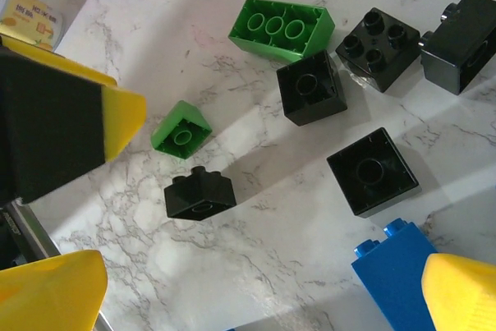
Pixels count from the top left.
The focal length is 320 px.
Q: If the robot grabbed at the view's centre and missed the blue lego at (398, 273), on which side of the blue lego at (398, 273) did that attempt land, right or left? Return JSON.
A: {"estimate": "left"}
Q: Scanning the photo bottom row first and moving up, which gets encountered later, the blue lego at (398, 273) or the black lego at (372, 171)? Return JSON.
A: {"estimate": "the black lego"}
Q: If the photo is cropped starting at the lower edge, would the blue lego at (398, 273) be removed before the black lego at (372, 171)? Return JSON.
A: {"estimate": "yes"}
